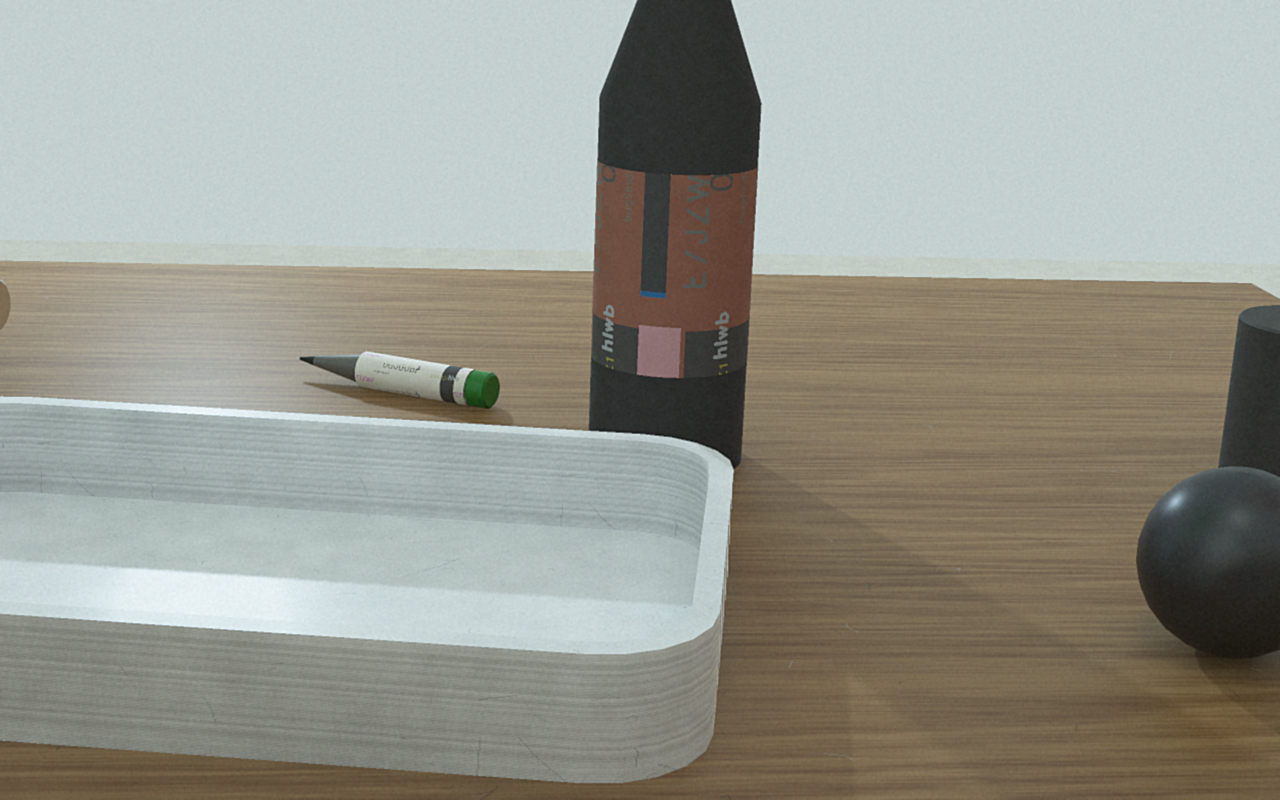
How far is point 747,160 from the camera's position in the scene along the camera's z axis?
66.0cm

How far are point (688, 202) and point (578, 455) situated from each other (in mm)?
104

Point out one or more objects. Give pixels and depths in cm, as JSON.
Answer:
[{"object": "marker", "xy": [414, 377], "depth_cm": 76.4}]

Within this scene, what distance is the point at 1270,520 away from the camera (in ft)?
1.699

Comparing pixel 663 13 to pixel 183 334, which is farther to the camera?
pixel 183 334

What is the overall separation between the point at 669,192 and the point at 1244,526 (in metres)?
0.236

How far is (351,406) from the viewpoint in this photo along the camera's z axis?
75.6 centimetres

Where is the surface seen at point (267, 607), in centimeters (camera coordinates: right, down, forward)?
(-11.2, 6.2, 54.6)

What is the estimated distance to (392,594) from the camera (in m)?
0.559

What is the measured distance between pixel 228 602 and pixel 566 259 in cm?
469.0

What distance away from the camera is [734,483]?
681mm

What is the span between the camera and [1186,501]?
1.741 ft

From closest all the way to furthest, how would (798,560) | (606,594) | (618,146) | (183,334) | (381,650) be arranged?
1. (381,650)
2. (606,594)
3. (798,560)
4. (618,146)
5. (183,334)

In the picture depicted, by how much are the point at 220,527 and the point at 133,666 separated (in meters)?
0.154

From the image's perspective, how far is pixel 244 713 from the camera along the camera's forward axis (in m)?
0.458

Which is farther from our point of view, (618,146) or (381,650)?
(618,146)

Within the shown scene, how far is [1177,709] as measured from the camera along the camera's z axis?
1.672ft

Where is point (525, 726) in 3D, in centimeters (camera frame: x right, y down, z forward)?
(-2.8, 8.1, 45.3)
